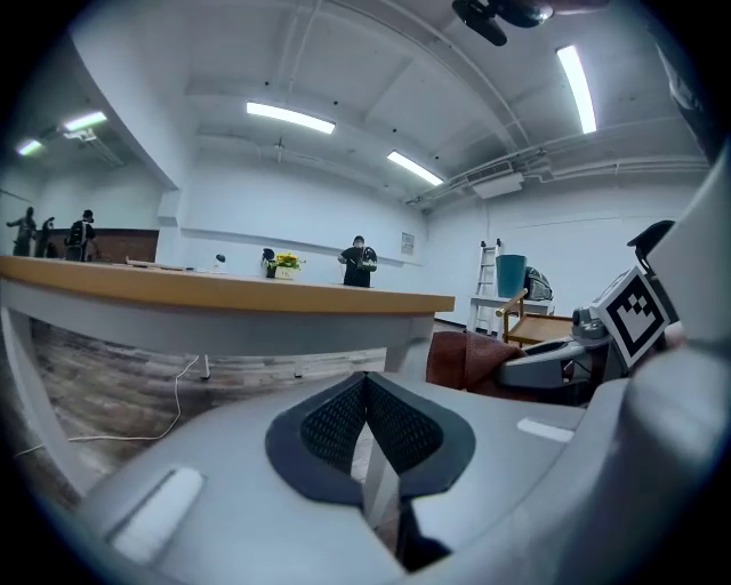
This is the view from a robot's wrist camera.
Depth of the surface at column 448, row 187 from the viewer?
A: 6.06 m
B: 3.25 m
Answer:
B
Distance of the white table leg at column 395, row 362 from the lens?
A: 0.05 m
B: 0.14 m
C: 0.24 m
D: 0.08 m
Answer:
C
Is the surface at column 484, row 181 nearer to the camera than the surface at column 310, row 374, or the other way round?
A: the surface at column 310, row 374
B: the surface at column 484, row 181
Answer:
A
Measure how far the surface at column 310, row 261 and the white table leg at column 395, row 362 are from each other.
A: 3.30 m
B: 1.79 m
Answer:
A
